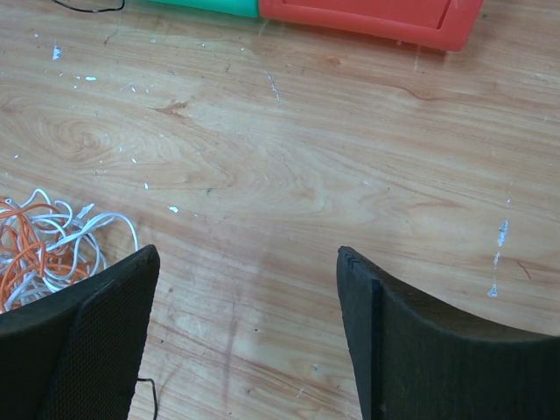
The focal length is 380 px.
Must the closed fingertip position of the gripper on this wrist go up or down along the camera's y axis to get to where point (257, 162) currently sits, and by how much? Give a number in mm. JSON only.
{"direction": "up", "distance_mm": 49}

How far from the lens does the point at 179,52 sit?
0.265 m

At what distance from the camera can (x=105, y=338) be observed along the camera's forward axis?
97 millimetres

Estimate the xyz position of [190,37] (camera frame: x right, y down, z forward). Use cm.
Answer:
(-6.5, -12.5, 26.6)

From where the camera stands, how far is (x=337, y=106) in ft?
0.783

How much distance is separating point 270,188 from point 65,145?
0.154 metres

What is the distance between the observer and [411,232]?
0.215m

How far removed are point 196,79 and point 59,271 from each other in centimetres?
15.7

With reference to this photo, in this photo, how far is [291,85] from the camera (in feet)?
0.808

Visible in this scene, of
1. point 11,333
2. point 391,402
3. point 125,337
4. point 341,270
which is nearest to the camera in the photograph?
point 11,333

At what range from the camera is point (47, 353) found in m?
0.070

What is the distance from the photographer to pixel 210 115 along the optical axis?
9.83 inches

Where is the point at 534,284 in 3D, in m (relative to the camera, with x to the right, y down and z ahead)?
(0.132, 0.039, 0.201)

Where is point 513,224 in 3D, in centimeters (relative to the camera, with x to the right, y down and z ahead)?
(12.7, 0.8, 20.9)

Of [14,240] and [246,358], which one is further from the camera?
[14,240]

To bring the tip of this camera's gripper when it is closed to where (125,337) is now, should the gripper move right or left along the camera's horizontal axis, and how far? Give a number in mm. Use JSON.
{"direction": "left", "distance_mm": 34}

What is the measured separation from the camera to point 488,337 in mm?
63

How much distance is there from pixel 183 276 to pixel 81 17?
22.2 cm

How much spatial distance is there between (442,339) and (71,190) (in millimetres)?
256

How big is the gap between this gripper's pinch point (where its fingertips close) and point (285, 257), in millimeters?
75

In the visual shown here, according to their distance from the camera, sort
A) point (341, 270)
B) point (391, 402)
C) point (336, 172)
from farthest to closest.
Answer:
point (336, 172) > point (341, 270) > point (391, 402)

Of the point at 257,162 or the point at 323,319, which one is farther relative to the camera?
the point at 257,162

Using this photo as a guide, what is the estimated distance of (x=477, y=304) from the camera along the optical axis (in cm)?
20.2

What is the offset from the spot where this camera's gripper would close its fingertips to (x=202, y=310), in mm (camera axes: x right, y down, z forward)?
(-33, 41, 72)

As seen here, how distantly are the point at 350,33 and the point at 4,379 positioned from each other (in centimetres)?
25.5

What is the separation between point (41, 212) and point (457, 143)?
272 millimetres

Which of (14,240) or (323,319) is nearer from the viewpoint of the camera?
(323,319)
